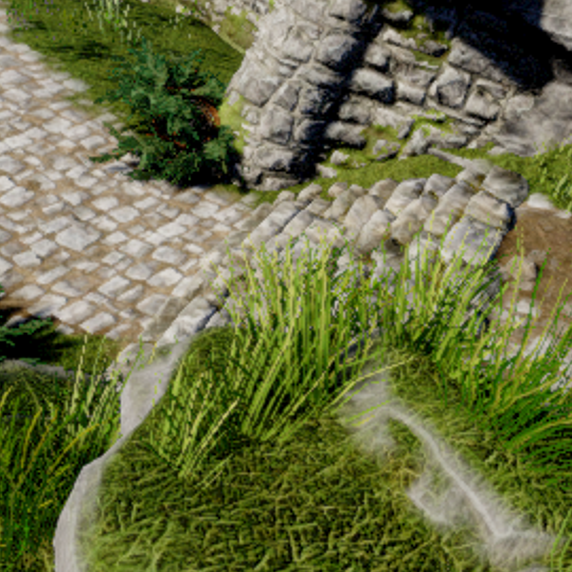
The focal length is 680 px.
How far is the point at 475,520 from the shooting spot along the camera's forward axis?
2.60m

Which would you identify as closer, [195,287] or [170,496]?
[170,496]

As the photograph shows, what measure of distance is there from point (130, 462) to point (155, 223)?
21.0 ft

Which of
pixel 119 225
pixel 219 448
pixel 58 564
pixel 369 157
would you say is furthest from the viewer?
pixel 369 157

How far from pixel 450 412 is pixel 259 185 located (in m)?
7.40

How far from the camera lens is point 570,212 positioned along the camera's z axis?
780cm

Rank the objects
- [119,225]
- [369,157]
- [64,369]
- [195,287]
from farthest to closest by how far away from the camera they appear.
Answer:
[369,157], [119,225], [195,287], [64,369]

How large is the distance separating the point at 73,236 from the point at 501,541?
22.9ft

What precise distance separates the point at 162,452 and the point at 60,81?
975 centimetres

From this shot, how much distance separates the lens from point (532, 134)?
914 centimetres

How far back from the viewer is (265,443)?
9.65 feet

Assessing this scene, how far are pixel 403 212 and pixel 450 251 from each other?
1.39 metres

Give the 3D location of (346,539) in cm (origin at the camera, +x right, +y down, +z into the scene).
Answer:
(22, 93, 244)

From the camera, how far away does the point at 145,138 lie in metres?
9.93

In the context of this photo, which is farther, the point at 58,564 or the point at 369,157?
the point at 369,157

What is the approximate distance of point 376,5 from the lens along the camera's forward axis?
29.1 ft

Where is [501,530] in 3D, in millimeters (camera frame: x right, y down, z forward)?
(804, 918, 2497)

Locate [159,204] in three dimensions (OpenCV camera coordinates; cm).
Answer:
(-170, -108, 922)

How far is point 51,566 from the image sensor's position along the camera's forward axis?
3.04m

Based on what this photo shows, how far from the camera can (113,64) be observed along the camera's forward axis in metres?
12.0

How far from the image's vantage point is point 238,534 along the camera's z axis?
238 centimetres

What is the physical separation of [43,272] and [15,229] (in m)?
0.84

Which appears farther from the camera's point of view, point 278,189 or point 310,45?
point 278,189
